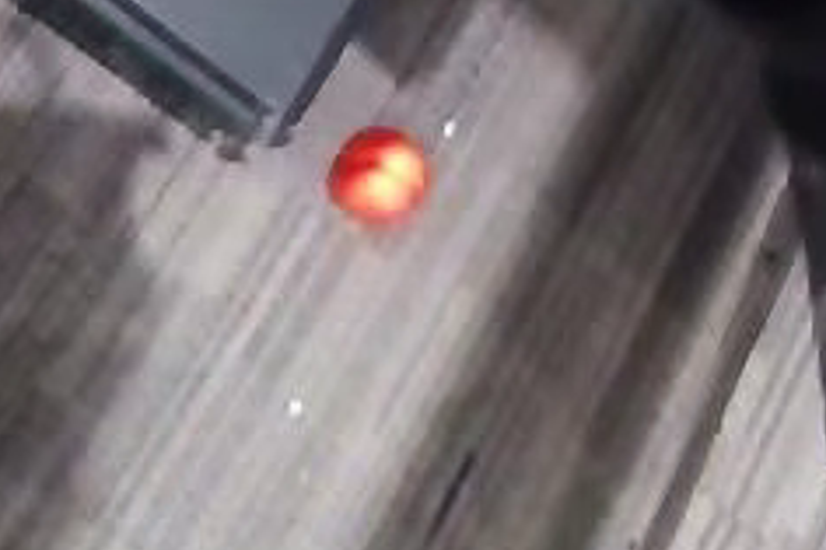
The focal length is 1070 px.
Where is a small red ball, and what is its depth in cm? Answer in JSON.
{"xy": [379, 180], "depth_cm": 65.4}
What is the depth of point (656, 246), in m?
0.803
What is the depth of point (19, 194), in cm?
60.8
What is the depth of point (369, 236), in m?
0.703
